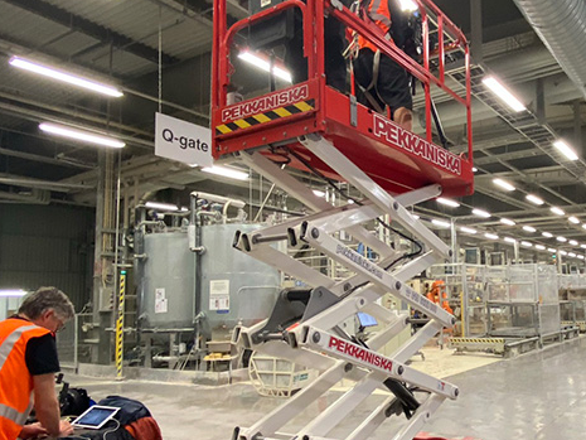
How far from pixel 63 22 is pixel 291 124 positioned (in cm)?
935

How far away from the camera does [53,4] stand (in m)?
10.0

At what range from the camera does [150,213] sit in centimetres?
1646

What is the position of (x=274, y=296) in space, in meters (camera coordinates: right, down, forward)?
(-0.29, 1.61, 11.11)

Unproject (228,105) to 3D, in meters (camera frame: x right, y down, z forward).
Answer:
(-0.30, -0.59, 2.79)

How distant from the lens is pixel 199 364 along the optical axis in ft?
40.5

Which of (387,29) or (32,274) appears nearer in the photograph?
(387,29)

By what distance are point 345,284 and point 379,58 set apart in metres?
1.33

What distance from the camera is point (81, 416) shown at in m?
3.49

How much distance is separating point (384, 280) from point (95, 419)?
6.53ft

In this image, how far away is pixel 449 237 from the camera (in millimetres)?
19132

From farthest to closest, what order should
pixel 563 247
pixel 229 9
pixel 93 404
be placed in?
pixel 563 247
pixel 229 9
pixel 93 404

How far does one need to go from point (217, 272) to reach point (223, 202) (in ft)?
5.97

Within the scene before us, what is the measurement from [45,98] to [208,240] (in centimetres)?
529

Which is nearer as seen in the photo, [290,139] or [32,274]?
[290,139]

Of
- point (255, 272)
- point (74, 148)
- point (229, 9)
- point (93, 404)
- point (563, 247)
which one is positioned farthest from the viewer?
point (563, 247)

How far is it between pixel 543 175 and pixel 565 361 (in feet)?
21.9

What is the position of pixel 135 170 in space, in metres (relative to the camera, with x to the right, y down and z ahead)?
(-3.93, -1.29, 14.95)

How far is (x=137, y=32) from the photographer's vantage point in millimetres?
10558

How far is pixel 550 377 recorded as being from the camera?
354 inches

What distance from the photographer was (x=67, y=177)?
64.9 feet

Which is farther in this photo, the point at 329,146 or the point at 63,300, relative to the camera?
the point at 63,300

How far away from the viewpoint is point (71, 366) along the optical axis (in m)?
14.1
